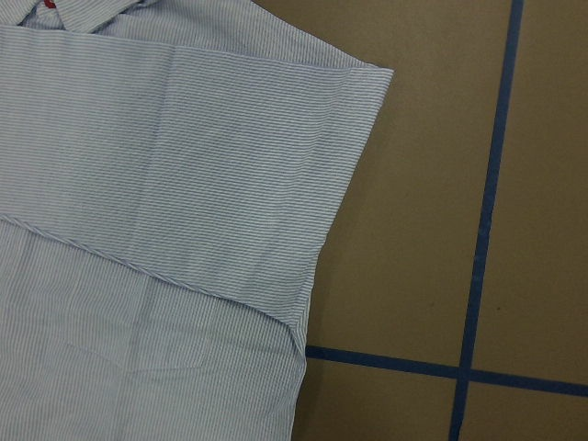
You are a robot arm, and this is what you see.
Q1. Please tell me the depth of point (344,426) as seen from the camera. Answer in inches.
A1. Estimated at 13 inches.

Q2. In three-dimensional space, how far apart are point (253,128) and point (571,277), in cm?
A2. Best guess: 29 centimeters.

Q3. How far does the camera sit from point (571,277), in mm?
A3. 349 millimeters.

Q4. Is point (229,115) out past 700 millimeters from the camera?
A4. No.

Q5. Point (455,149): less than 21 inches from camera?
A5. Yes.

